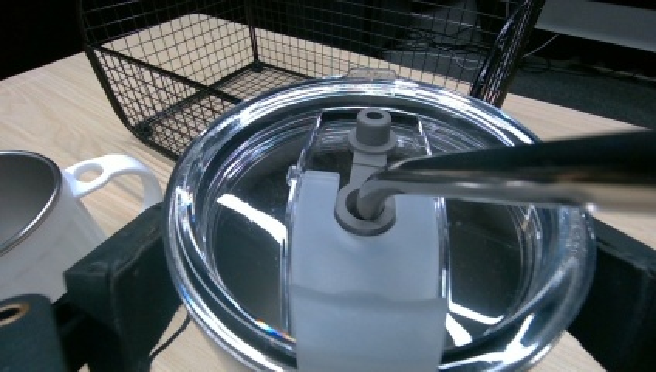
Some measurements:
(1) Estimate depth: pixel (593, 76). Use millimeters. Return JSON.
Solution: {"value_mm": 1828}
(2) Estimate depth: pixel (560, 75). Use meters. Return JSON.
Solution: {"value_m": 1.836}
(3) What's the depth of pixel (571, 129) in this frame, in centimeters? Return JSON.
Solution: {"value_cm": 36.8}
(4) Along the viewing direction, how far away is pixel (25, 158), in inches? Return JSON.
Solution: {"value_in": 6.8}
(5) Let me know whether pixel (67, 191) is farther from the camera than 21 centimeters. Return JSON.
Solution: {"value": false}
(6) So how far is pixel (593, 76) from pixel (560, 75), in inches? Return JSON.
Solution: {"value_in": 6.8}
